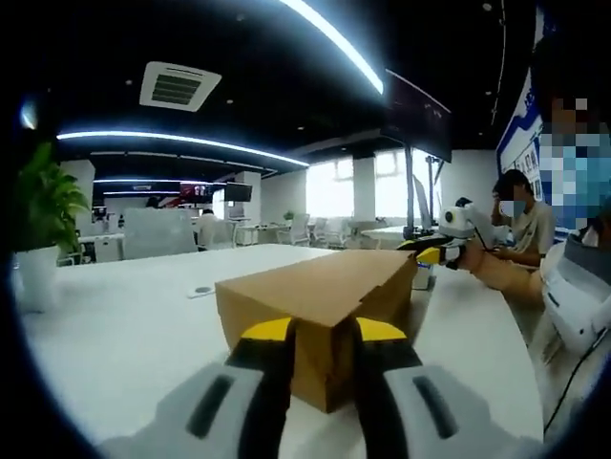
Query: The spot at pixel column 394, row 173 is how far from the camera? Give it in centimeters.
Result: Depth: 447.2 cm.
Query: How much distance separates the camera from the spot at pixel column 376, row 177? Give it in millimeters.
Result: 4765 mm, roughly.
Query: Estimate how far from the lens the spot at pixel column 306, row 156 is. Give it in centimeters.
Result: About 524.4 cm from the camera.
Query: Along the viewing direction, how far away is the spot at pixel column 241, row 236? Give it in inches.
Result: The spot at pixel column 241, row 236 sits about 148.5 in away.
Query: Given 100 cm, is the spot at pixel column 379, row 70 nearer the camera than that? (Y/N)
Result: N.
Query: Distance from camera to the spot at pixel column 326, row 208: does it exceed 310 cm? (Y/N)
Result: Y.
